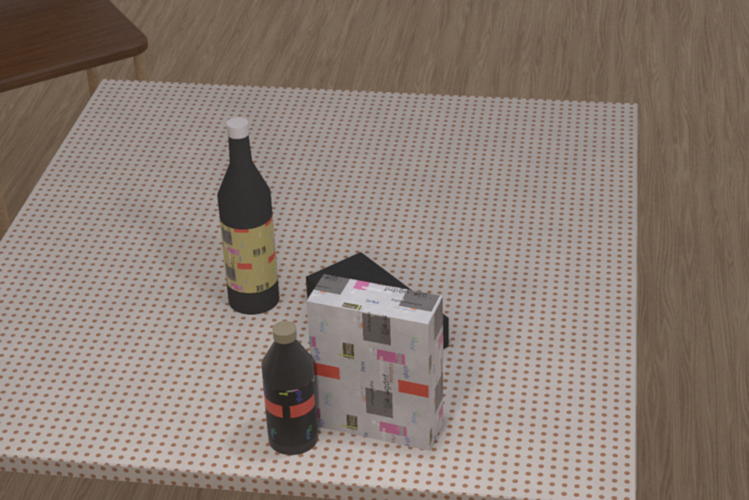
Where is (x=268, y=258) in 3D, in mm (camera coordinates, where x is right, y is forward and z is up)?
(-153, 2104, -12)

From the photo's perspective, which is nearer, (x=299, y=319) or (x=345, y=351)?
(x=345, y=351)

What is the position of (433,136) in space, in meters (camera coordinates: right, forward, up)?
(0.103, 2.553, 0.198)

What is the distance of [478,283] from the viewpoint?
219.1cm

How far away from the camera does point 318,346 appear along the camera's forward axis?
1.86 meters

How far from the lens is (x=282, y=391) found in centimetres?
183.5

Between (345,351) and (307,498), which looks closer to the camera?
(345,351)

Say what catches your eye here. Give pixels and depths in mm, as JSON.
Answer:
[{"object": "bottle", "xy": [246, 228], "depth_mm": 2059}]

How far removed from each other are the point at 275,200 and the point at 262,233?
329 mm

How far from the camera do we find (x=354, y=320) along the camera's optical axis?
181.4 centimetres

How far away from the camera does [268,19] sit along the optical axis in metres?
4.45

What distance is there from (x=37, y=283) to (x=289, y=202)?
427 mm

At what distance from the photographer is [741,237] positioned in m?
3.42

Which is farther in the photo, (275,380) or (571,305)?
(571,305)

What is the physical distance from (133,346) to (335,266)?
313mm

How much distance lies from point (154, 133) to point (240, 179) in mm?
602

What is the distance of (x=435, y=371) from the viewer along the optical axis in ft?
6.08

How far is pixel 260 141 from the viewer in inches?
100.58
